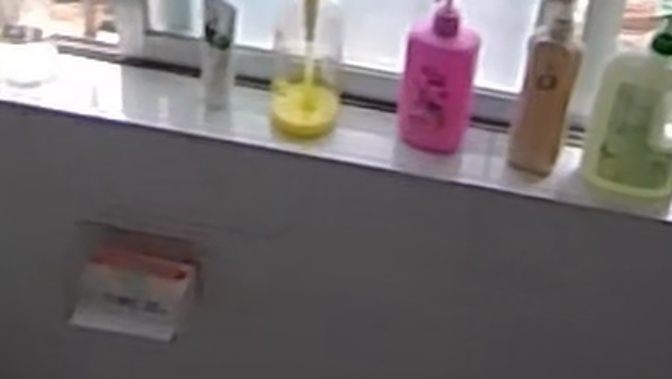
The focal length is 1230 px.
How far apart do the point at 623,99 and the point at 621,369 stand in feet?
1.662

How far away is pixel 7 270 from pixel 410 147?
0.712 m

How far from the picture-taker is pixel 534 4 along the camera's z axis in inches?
59.62

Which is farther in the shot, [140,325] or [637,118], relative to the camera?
[140,325]

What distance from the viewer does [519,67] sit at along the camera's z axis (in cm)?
155.5

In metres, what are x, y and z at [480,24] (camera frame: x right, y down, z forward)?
(0.186, -0.212, 1.567)

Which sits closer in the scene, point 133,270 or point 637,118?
point 637,118

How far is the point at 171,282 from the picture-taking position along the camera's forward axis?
1.722 m

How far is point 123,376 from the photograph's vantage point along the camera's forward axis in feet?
6.631

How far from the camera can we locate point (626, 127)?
149.1 centimetres

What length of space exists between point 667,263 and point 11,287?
1001 millimetres

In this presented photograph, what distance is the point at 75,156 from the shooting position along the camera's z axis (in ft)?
6.028

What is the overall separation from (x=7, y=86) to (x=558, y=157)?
75.4cm

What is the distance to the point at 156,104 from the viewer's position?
1.723 meters

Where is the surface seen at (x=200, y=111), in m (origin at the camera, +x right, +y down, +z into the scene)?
(-0.185, -0.107, 1.701)

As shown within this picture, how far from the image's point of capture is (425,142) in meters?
1.589

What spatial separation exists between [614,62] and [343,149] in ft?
1.284

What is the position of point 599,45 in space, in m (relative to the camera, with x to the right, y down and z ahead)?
(0.325, -0.178, 1.492)

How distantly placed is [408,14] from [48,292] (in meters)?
0.766

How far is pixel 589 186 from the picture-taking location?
1.566 meters
